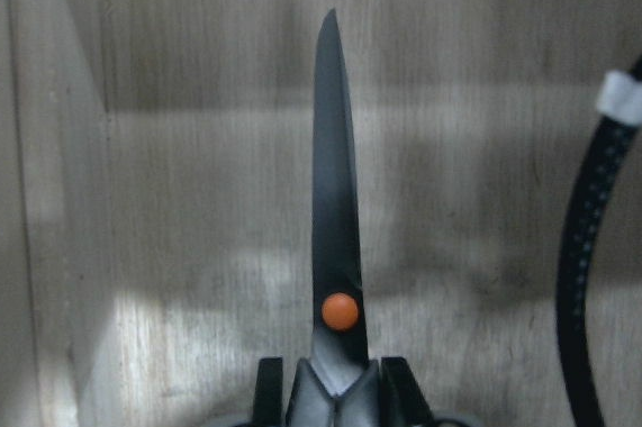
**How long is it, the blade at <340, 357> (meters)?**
It's about 0.098 meters long.

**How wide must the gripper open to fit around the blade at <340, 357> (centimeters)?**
The blade at <340, 357>: about 1.2 centimeters.

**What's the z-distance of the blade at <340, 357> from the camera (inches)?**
Estimated at 5.5 inches.

